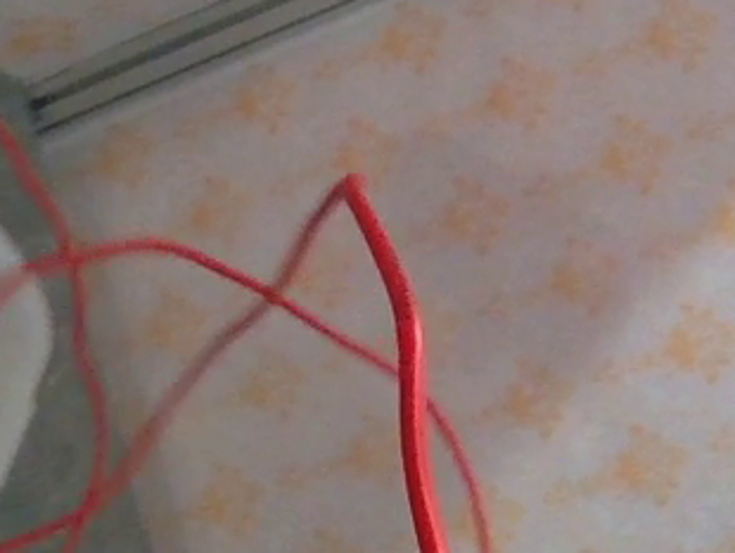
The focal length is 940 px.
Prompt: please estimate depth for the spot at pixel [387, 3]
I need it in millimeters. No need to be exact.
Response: 725 millimeters

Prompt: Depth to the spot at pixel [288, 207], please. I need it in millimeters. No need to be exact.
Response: 732 millimeters

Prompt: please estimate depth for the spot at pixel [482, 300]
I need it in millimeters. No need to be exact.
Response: 680 millimeters

